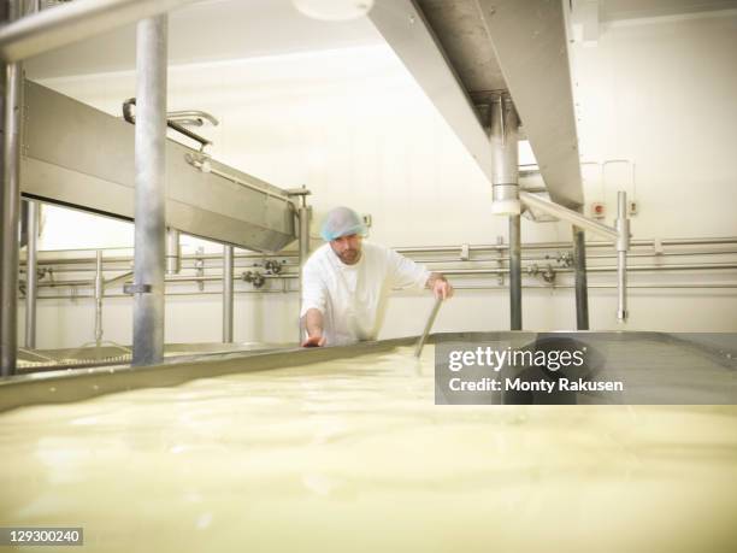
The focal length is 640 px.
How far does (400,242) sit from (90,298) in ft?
7.64

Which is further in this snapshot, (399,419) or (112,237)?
(112,237)

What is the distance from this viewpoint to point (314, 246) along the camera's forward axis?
437 centimetres

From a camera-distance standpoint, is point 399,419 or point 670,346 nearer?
point 399,419

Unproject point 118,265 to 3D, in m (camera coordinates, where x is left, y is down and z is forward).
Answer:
(1.81, -0.08, 4.64)

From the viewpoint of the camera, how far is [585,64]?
13.2ft

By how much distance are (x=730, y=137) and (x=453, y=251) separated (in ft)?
5.83

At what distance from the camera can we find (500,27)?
1.16m

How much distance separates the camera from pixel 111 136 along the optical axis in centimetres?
231

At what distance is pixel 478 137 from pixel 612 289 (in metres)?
2.18

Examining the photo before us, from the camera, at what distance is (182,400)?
1.23 m

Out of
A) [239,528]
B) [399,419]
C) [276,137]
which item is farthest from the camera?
[276,137]

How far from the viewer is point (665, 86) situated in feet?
12.8

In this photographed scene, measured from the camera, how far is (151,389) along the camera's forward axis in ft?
4.38

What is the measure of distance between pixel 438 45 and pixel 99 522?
126cm

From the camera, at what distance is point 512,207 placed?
2.08 meters

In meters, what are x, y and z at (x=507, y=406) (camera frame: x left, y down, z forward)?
(-0.23, 0.21, 1.04)

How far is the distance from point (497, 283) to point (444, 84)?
8.52 feet

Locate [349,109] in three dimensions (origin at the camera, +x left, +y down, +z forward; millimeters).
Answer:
(128, -1144, 4379)

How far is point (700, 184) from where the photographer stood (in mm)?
3838

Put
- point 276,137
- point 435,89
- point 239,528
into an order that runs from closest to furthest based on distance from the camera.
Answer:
point 239,528 < point 435,89 < point 276,137

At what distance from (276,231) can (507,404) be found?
303 cm

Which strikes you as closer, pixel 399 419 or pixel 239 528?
pixel 239 528
